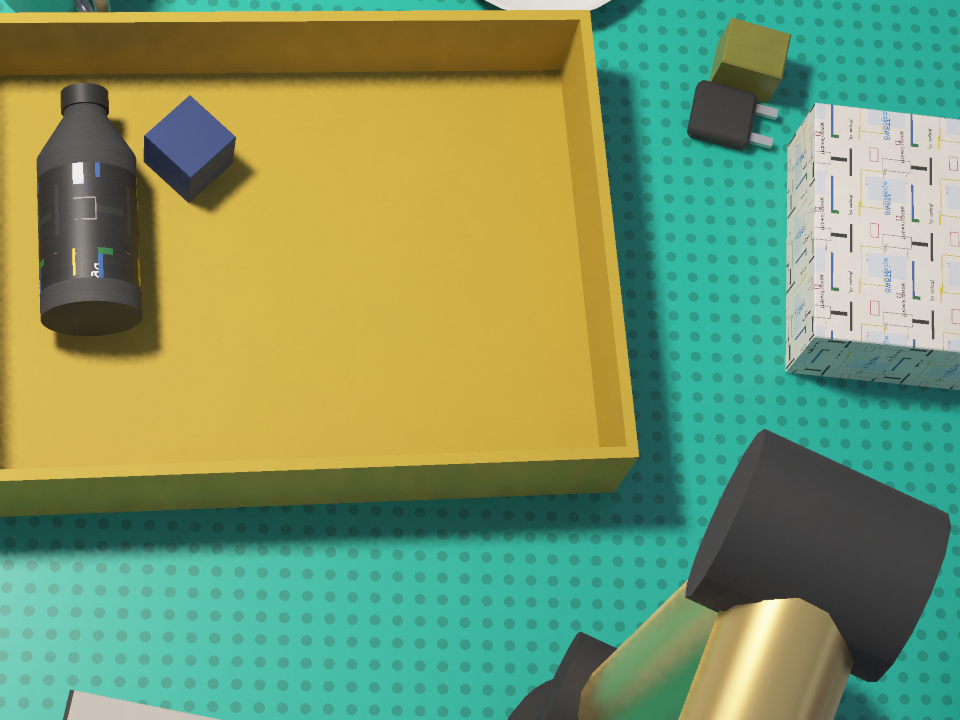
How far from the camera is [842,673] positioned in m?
0.887

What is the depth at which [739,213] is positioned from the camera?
5.132 ft

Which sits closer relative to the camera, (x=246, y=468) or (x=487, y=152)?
(x=246, y=468)

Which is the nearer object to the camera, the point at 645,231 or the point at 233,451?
the point at 233,451

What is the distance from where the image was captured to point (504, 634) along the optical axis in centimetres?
144.4

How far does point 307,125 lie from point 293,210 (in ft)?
0.200

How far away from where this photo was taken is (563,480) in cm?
145.1

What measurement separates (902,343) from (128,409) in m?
0.483

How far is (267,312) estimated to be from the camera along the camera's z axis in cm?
148.8

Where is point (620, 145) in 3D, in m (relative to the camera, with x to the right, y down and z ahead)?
(0.093, -0.142, 1.568)

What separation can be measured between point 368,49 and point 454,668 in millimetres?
402

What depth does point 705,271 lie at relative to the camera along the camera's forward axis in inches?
60.88

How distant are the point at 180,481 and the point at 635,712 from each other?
0.356 m

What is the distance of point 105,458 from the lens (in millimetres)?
1441

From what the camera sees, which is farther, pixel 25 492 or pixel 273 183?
pixel 273 183

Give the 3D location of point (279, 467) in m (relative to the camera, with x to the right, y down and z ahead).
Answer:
(-0.117, 0.063, 1.380)

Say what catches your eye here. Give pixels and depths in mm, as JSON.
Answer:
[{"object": "bottle", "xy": [88, 221], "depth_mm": 1425}, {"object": "cube", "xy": [189, 148], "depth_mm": 1474}]

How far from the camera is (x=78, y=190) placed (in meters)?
1.432
